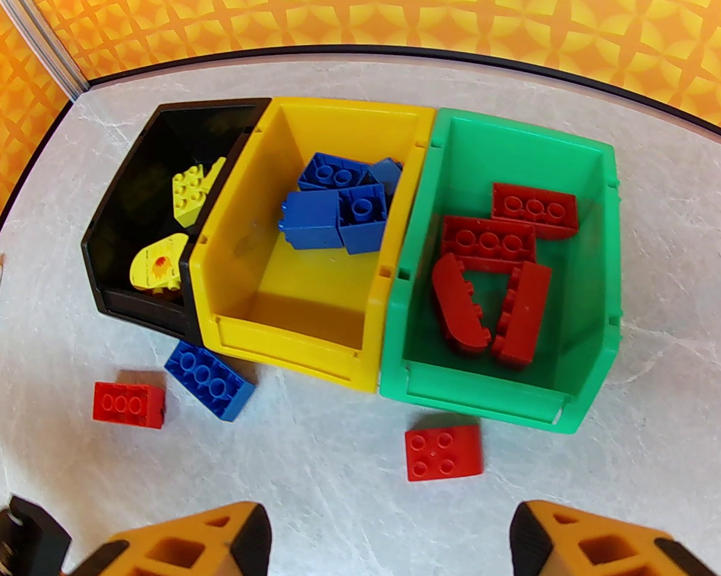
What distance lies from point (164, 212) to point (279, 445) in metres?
0.230

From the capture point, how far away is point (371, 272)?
0.982 feet

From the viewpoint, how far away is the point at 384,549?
0.230 metres

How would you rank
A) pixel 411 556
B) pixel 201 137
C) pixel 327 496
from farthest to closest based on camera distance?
1. pixel 201 137
2. pixel 327 496
3. pixel 411 556

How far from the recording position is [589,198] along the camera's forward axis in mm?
246

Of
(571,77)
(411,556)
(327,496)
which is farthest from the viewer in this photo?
(571,77)

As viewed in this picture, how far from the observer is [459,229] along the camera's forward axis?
0.284m

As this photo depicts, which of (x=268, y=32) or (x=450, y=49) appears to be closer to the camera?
(x=450, y=49)

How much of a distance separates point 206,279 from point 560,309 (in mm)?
232

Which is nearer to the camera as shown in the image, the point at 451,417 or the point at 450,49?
the point at 451,417

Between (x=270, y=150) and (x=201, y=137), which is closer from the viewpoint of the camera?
(x=270, y=150)

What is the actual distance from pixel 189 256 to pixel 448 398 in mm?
174

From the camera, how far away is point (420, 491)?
24.2cm

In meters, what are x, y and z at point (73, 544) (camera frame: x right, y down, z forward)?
(-0.272, 0.232, 0.254)

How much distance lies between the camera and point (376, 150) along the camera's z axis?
0.298m

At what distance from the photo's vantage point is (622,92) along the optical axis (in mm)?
355

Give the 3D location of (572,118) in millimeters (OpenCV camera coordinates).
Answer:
(196, -161, 333)

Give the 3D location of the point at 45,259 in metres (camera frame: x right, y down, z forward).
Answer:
(-0.372, -0.038, 0.383)

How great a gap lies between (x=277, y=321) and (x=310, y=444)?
8.9cm

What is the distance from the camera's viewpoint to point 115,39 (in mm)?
451

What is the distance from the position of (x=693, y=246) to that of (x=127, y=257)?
479mm

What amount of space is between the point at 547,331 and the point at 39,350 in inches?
18.64

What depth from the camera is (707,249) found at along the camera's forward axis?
26.4cm
